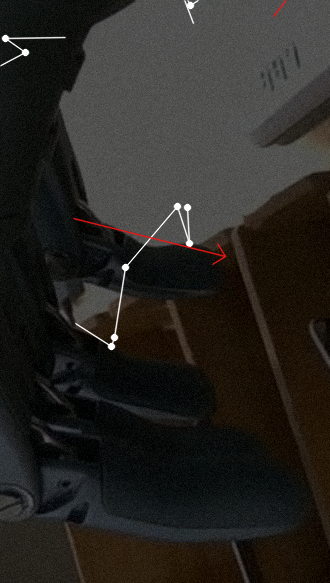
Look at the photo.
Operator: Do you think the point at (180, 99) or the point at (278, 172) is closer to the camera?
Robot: the point at (278, 172)
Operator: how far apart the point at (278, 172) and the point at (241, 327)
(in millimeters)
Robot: 141 mm
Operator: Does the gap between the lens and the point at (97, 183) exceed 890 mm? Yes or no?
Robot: no
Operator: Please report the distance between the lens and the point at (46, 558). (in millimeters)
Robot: 396 mm
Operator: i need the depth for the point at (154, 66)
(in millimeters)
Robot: 401 mm
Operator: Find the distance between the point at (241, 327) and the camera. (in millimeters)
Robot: 196 mm
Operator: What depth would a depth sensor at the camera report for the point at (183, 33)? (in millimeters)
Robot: 373 mm
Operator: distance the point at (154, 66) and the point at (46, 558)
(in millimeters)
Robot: 269 mm
